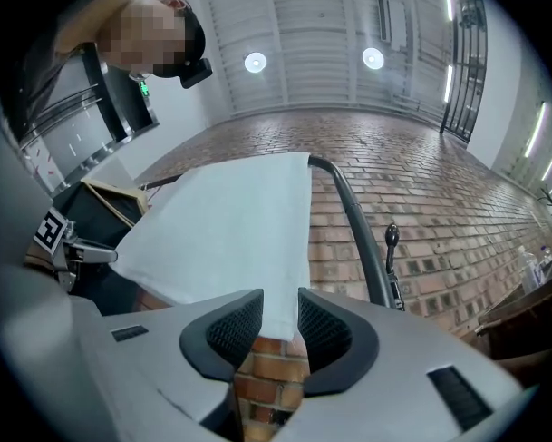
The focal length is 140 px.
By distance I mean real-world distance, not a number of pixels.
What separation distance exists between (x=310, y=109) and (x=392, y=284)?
372.9cm

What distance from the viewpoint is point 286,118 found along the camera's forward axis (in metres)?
1.93

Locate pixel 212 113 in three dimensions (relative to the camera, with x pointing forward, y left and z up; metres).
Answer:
(3.044, 1.783, 2.970)

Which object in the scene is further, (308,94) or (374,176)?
(308,94)

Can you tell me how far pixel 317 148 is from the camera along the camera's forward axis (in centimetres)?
88.2

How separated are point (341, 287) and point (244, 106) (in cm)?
482.8

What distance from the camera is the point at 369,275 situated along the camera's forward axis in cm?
12.7

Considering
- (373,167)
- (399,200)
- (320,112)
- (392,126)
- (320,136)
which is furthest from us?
(320,112)

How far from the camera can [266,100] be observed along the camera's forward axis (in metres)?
3.16

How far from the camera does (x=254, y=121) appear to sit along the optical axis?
2203 millimetres

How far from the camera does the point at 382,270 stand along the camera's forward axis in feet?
0.39

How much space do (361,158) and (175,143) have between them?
3.11m

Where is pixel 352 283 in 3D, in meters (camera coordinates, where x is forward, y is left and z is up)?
(0.309, -0.196, -0.163)

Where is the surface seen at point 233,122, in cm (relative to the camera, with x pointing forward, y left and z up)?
(268.5, 99.5, 227.6)

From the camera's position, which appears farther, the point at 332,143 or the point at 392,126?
the point at 392,126

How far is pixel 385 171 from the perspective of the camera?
60.9cm

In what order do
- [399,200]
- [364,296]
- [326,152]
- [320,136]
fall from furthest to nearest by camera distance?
[320,136], [326,152], [399,200], [364,296]

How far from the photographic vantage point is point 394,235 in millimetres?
144

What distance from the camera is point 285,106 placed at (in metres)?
3.11

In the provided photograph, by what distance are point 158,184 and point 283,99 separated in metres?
4.19

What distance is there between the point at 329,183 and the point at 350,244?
32.0 cm

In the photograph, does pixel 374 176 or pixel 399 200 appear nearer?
pixel 399 200

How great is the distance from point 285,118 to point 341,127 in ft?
3.67
